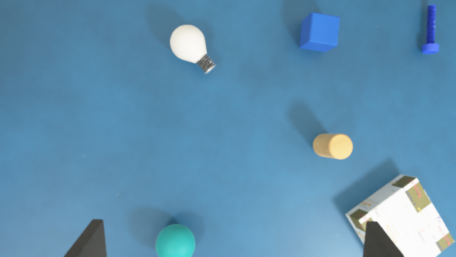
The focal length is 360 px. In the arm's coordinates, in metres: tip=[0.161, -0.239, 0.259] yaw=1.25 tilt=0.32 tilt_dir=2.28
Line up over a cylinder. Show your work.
Cylinder: pixel (333, 145)
Where the gripper would land: (200, 180)
Gap right in the image ≈ 0.116 m
Gap up in the image ≈ 0.033 m
Image right, in the arm's axes = (cos(yaw), sin(yaw)) = (cos(1.25), sin(1.25)) = (0.315, 0.949)
Image up, in the arm's axes = (-sin(yaw), cos(yaw)) = (-0.949, 0.315)
Move = gap right * image right + gap up * image up = 0.116 * (0.315, 0.949) + 0.033 * (-0.949, 0.315) = (0.005, 0.120) m
Goal = tip + move = (0.161, -0.239) + (0.005, 0.120) = (0.166, -0.119) m
Length of the move = sqrt(0.005^2 + 0.120^2) = 0.120 m
Lined up before the move (within 0.02 m)? 0.120 >= 0.02, so no
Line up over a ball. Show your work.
Ball: pixel (175, 241)
Where the gripper would land: (200, 180)
Gap right in the image ≈ -0.023 m
Gap up in the image ≈ -0.048 m
Image right, in the arm's axes = (cos(yaw), sin(yaw)) = (cos(1.25), sin(1.25)) = (0.315, 0.949)
Image up, in the arm's axes = (-sin(yaw), cos(yaw)) = (-0.949, 0.315)
Move = gap right * image right + gap up * image up = -0.023 * (0.315, 0.949) + (-0.048) * (-0.949, 0.315) = (0.038, -0.037) m
Goal = tip + move = (0.161, -0.239) + (0.038, -0.037) = (0.199, -0.276) m
Length of the move = sqrt(0.038^2 + (-0.037)^2) = 0.053 m
Lined up before the move (within 0.02 m)? 0.053 >= 0.02, so no
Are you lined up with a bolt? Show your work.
Bolt: pixel (430, 32)
Where the gripper would land: (200, 180)
Gap right in the image ≈ 0.238 m
Gap up in the image ≈ 0.150 m
Image right, in the arm's axes = (cos(yaw), sin(yaw)) = (cos(1.25), sin(1.25)) = (0.315, 0.949)
Image up, in the arm's axes = (-sin(yaw), cos(yaw)) = (-0.949, 0.315)
Move = gap right * image right + gap up * image up = 0.238 * (0.315, 0.949) + 0.150 * (-0.949, 0.315) = (-0.067, 0.273) m
Goal = tip + move = (0.161, -0.239) + (-0.067, 0.273) = (0.094, 0.034) m
Length of the move = sqrt((-0.067)^2 + 0.273^2) = 0.281 m
Lined up (within 0.02 m)? 0.281 >= 0.02, so no
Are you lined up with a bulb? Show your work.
Bulb: pixel (191, 46)
Where the gripper would land: (200, 180)
Gap right in the image ≈ -0.011 m
Gap up in the image ≈ 0.121 m
Image right, in the arm's axes = (cos(yaw), sin(yaw)) = (cos(1.25), sin(1.25)) = (0.315, 0.949)
Image up, in the arm's axes = (-sin(yaw), cos(yaw)) = (-0.949, 0.315)
Move = gap right * image right + gap up * image up = -0.011 * (0.315, 0.949) + 0.121 * (-0.949, 0.315) = (-0.118, 0.028) m
Goal = tip + move = (0.161, -0.239) + (-0.118, 0.028) = (0.043, -0.211) m
Length of the move = sqrt((-0.118)^2 + 0.028^2) = 0.121 m
Lined up (within 0.02 m)? 0.121 >= 0.02, so no
